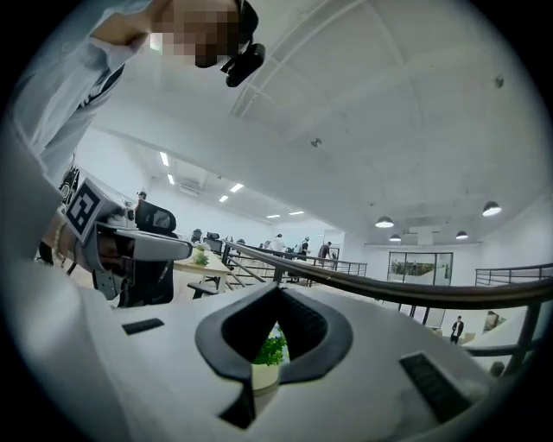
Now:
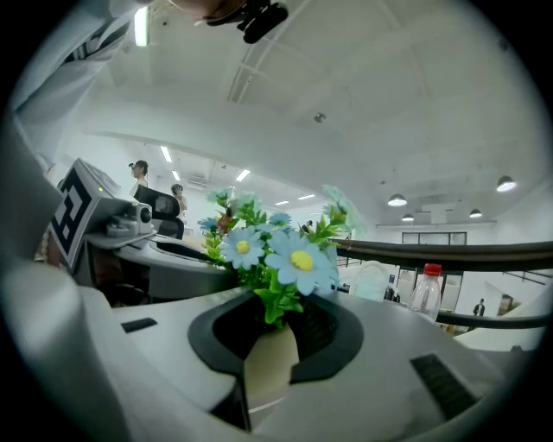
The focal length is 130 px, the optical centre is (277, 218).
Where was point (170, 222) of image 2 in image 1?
[167, 236]
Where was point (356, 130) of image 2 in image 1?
[349, 155]
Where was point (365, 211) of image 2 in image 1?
[353, 230]
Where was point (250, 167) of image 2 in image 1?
[245, 182]
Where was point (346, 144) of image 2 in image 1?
[339, 167]
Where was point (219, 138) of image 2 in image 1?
[218, 152]
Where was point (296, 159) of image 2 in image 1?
[290, 178]
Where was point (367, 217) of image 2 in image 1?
[355, 237]
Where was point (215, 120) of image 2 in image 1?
[216, 133]
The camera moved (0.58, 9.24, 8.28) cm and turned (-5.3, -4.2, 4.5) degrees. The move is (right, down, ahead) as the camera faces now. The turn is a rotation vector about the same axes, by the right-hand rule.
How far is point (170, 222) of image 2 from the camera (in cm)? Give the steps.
Match in image 1: (167, 236)
Lens distortion: too large to triangulate
Depth ≈ 78.3 cm
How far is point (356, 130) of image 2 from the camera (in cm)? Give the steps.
Match in image 1: (349, 155)
Lens distortion: too large to triangulate
Depth ≈ 247.6 cm
